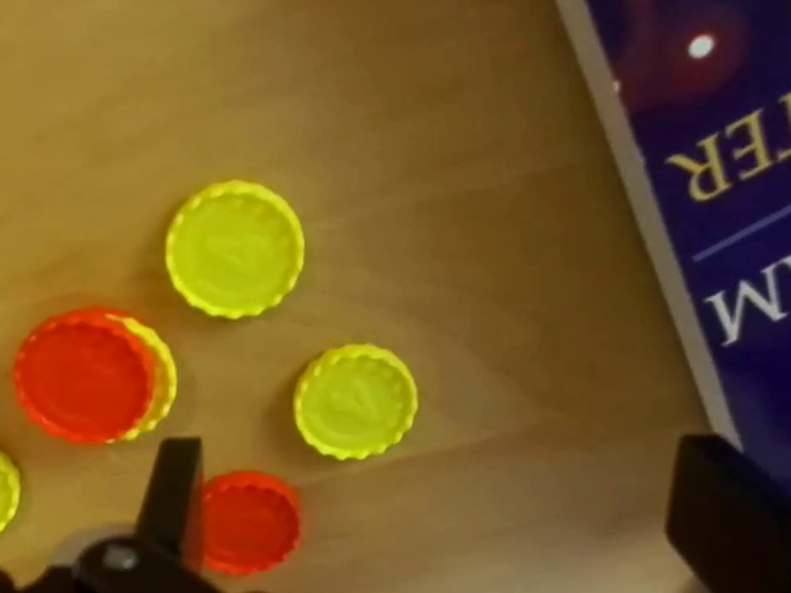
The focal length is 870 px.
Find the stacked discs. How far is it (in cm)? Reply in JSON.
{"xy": [81, 376], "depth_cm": 20.1}
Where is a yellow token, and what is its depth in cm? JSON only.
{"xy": [161, 382], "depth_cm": 20.8}
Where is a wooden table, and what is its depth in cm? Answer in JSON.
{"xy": [464, 136], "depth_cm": 19.7}
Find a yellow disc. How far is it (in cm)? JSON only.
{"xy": [234, 248], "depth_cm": 20.0}
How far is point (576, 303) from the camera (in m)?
0.221
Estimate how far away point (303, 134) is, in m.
0.193
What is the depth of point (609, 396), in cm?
23.7
